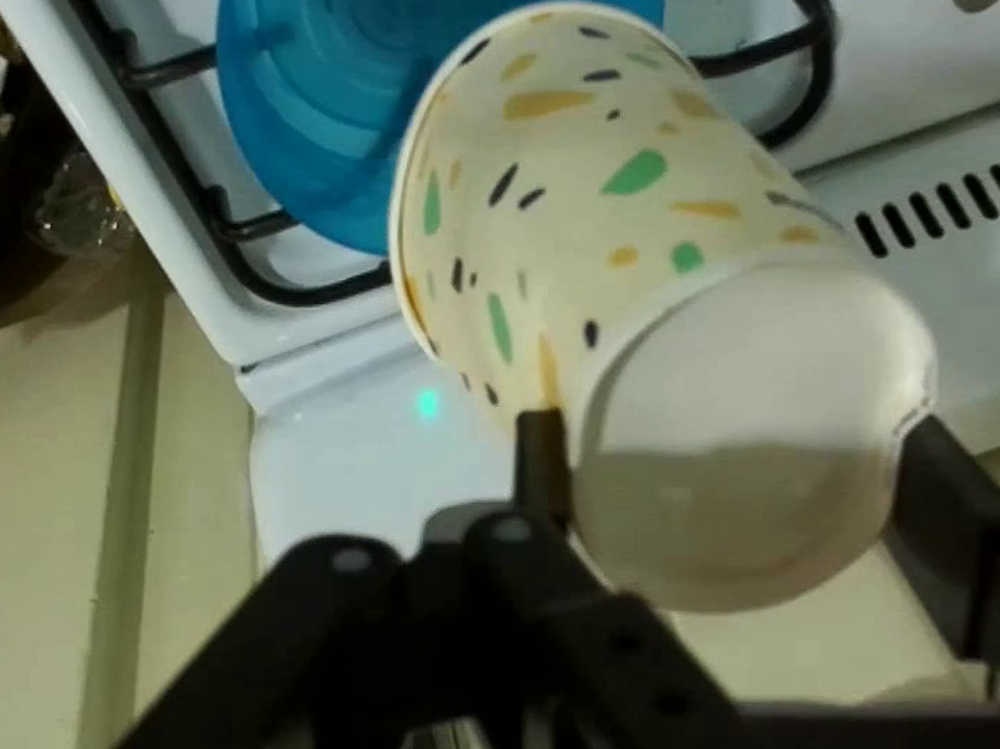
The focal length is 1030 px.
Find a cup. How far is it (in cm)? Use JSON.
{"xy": [634, 283], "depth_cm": 14.6}
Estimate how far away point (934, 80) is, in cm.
38.9
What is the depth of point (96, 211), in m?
0.503
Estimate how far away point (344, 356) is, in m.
0.403
